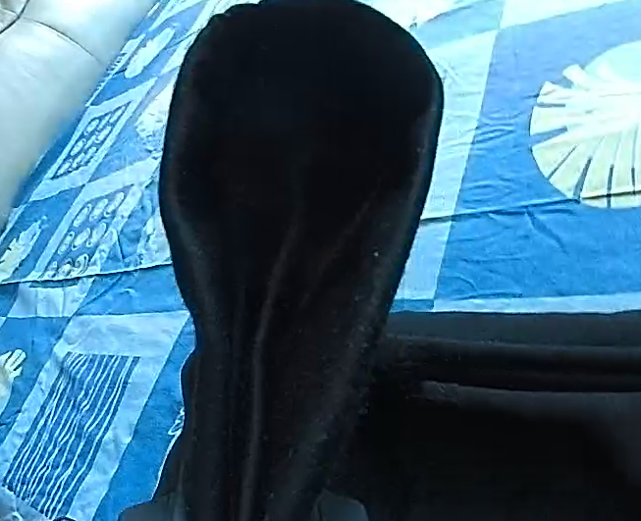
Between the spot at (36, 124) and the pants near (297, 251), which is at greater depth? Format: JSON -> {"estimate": "spot at (36, 124)"}
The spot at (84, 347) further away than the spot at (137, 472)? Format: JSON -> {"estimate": true}
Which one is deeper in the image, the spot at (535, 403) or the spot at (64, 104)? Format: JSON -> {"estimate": "spot at (64, 104)"}
